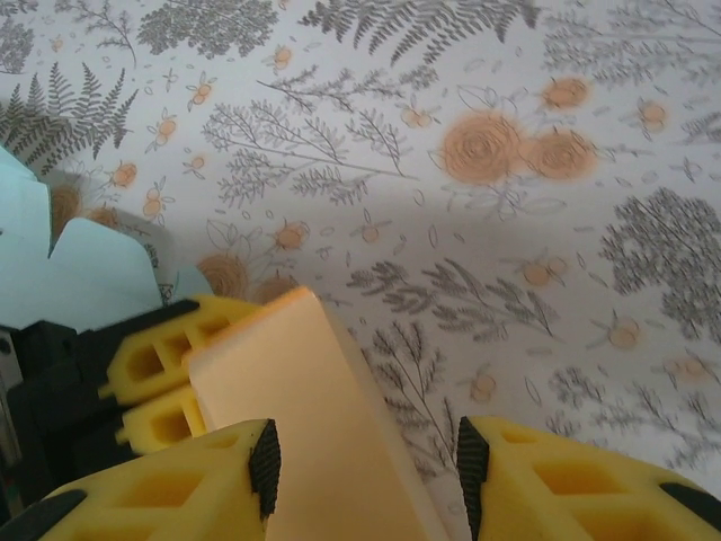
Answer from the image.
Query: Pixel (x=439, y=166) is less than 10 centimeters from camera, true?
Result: Nope
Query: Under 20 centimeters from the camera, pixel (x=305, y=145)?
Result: Nope
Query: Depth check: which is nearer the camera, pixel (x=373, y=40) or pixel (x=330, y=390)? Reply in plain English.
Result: Of pixel (x=373, y=40) and pixel (x=330, y=390), the camera is closer to pixel (x=330, y=390).
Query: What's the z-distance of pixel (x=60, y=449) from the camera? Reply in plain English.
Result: Relative to the camera, pixel (x=60, y=449) sits at a depth of 12.6 centimeters.
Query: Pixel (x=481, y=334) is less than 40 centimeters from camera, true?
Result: Yep
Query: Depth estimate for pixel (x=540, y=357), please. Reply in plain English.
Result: Pixel (x=540, y=357) appears at a camera distance of 20.9 centimeters.
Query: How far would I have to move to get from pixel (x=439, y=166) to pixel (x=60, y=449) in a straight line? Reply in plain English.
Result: A straight line from pixel (x=439, y=166) to pixel (x=60, y=449) would be 21.1 centimeters long.
